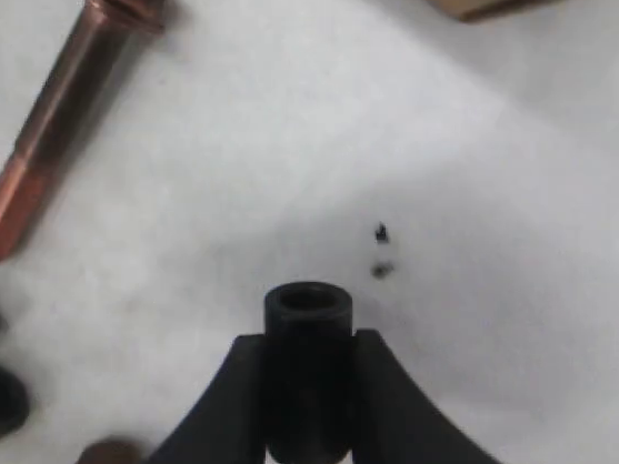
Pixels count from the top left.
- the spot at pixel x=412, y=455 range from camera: 7.5 centimeters
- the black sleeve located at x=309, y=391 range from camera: 10.2 centimeters
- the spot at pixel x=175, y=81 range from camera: 11.3 centimeters
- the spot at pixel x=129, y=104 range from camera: 11.5 centimeters
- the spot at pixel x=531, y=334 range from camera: 13.7 centimeters
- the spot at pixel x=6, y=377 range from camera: 13.6 centimeters
